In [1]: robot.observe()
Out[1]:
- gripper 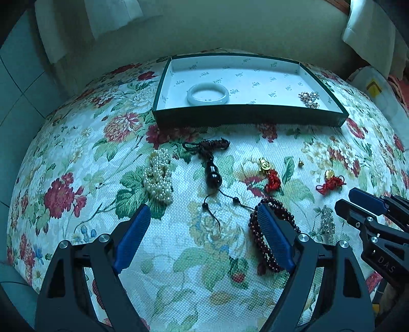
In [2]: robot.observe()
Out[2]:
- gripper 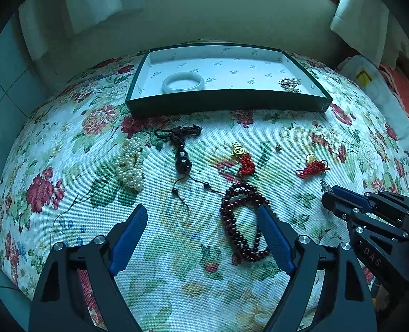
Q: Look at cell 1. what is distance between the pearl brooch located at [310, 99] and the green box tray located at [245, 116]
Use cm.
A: 16.1 cm
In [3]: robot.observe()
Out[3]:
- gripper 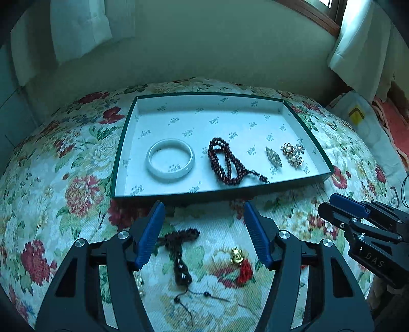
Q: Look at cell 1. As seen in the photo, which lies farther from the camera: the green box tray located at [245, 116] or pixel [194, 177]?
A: the green box tray located at [245, 116]
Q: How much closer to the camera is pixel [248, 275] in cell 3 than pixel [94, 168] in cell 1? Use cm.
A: 5.3 cm
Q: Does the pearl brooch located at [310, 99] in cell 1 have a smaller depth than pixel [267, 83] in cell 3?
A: yes
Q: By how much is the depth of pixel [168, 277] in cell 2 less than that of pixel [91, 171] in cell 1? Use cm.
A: 6.8 cm
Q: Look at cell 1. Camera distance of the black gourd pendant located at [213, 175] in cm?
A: 15.8 cm
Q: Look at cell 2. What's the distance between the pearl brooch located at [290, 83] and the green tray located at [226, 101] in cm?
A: 15.4 cm
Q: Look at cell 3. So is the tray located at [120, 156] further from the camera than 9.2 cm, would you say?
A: yes
